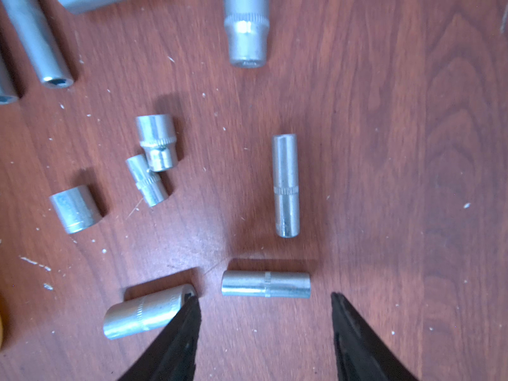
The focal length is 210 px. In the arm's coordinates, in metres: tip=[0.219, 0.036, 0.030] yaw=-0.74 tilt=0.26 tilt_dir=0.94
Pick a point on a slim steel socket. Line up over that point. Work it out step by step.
Slim steel socket: at (266, 284)
Where the gripper would land: (272, 289)
Error right in the picture ≈ -0.003 m
Error up in the picture ≈ 0.002 m
Picture right, in the arm's axes = (cos(yaw), sin(yaw)) = (cos(-0.74), sin(-0.74)) = (0.738, -0.674)
Picture up, in the arm's axes = (-sin(yaw), cos(yaw)) = (0.674, 0.738)
Move = error right · picture right + error up · picture up = -0.003 · (0.738, -0.674) + 0.002 · (0.674, 0.738) = (-0.001, 0.003) m
Target = tip + move = (0.219, 0.036) + (-0.001, 0.003) = (0.218, 0.039) m
Distance to move = √((-0.001)² + 0.003²) = 0.003 m
Lined up before moving (within 0.02 m)? 0.003 < 0.02, so yes
